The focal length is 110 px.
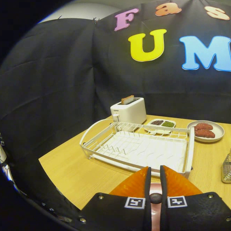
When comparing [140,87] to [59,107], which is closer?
[140,87]

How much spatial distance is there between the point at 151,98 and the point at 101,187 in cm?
70.7

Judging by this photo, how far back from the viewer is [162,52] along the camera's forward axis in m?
0.623

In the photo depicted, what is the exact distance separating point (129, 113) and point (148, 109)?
31.0 centimetres

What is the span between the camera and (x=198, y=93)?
556 mm

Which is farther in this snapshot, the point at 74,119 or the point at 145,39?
the point at 74,119

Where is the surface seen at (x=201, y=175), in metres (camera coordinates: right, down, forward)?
(0.242, 0.213, 0.228)

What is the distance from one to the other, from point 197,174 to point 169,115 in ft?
1.864

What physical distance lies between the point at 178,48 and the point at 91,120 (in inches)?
39.55

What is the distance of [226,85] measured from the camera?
409 millimetres

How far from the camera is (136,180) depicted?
0.096 metres

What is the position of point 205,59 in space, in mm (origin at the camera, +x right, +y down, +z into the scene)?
(483, -410, 450)

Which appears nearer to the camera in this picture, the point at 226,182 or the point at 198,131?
the point at 226,182

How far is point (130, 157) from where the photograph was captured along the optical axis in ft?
1.349

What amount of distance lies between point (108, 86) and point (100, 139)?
59.8cm

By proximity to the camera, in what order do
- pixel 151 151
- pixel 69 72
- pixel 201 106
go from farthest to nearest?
pixel 69 72
pixel 201 106
pixel 151 151

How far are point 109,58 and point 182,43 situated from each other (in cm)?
61.9

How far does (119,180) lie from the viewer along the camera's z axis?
0.311m

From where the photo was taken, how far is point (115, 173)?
1.156 ft

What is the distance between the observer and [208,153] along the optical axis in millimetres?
311

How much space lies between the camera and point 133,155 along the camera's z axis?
416 mm

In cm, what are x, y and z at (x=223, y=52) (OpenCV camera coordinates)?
(56.2, -46.8, 34.2)

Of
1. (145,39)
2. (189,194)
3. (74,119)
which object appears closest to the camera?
(189,194)
